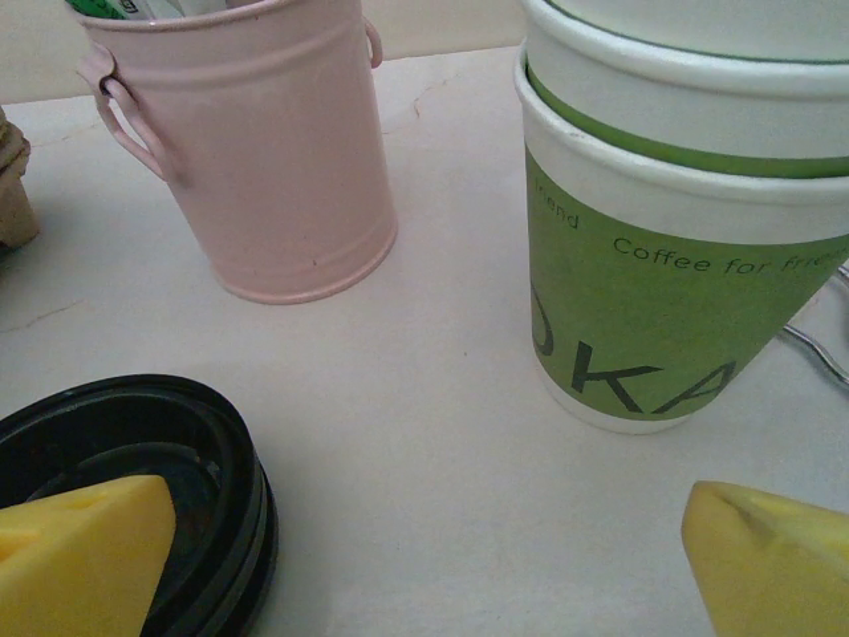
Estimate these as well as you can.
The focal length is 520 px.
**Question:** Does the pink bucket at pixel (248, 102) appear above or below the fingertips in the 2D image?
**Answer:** The pink bucket at pixel (248, 102) appears above the fingertips in the 2D image.

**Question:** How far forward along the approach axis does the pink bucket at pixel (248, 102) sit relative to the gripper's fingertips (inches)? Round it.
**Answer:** About 4 in.

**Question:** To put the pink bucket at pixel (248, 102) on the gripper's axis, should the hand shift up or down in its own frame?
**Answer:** Move up.

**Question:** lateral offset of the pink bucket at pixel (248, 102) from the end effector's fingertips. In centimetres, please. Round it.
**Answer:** My estimate is 5 cm to the left.

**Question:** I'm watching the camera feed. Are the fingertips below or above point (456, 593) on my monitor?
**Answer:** The fingertips appear above point (456, 593) in the image.

